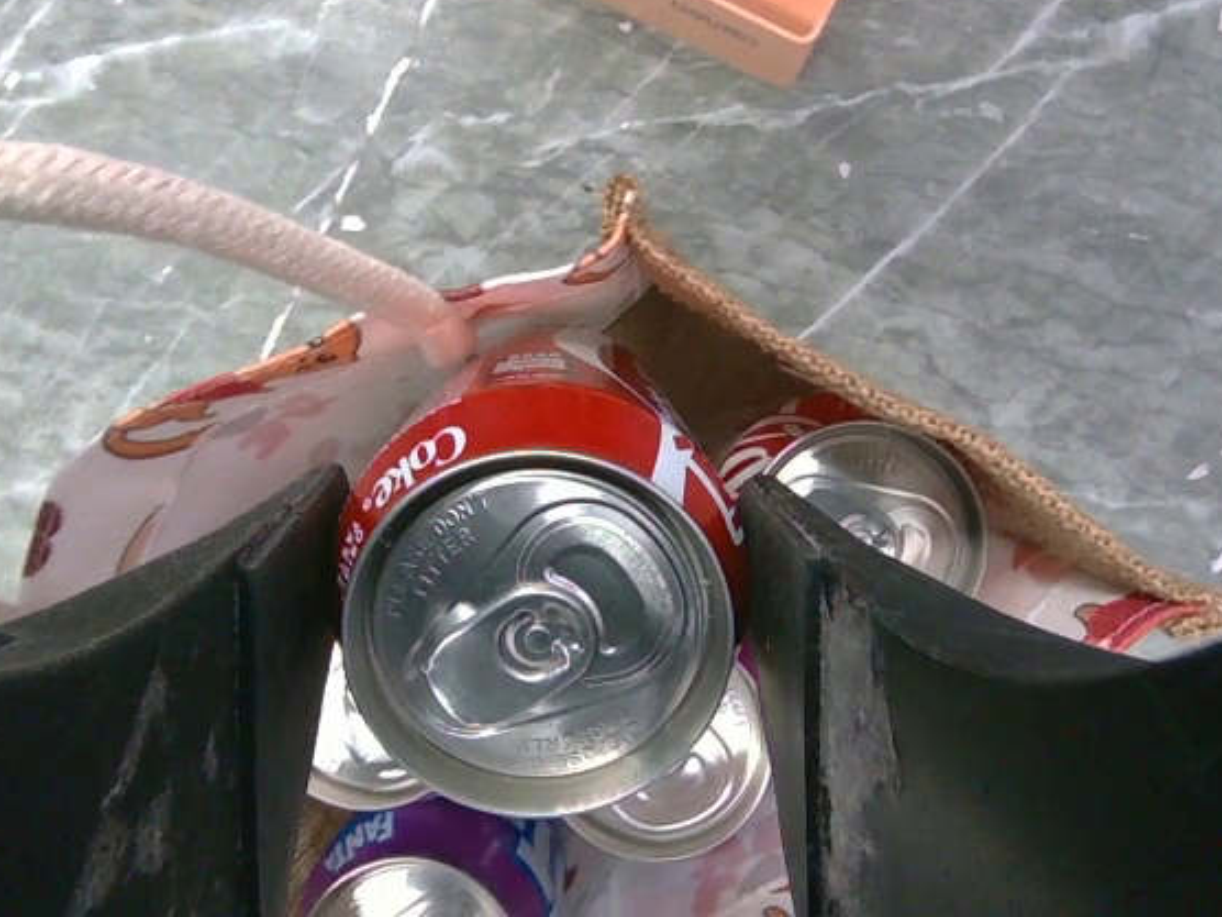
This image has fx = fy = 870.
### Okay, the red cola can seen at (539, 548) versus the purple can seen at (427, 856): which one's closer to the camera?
red cola can

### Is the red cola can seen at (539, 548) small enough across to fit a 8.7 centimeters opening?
yes

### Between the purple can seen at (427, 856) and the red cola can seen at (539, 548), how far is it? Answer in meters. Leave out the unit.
0.128

